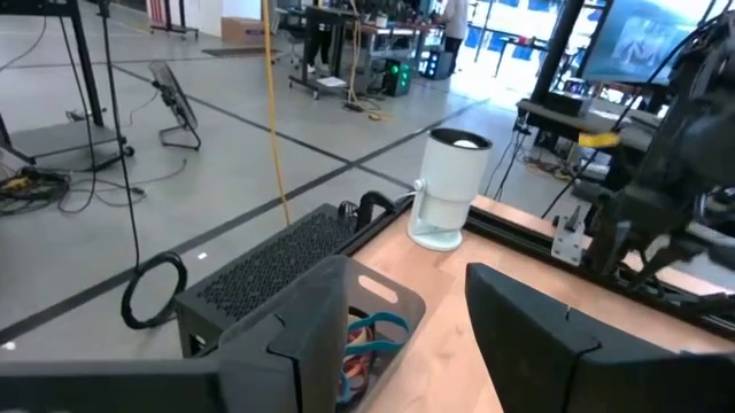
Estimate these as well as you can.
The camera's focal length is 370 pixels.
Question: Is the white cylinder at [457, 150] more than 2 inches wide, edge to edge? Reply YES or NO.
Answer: YES

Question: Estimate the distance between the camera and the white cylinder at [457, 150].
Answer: Depth: 22.2 inches.

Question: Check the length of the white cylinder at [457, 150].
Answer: It comes to about 6.6 inches.

